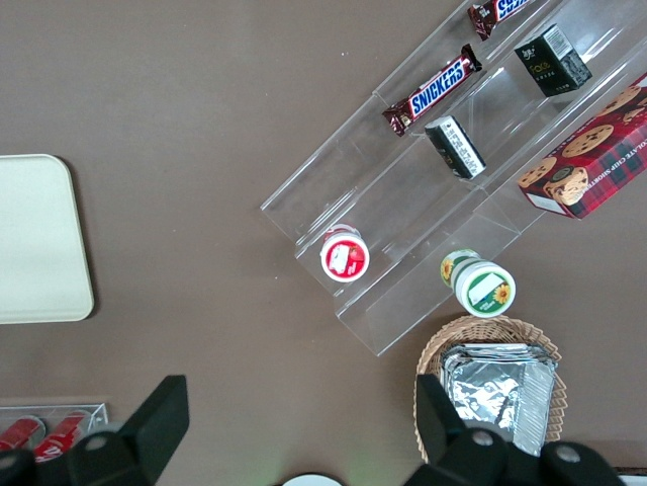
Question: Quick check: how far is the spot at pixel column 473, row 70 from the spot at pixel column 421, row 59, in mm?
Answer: 98 mm

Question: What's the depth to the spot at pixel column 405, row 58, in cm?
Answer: 55.0 cm

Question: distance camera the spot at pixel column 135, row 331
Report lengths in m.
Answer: 0.644 m

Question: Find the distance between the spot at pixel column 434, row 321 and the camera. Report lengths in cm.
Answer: 65.0 cm

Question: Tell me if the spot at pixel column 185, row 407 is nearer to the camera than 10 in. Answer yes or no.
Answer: yes

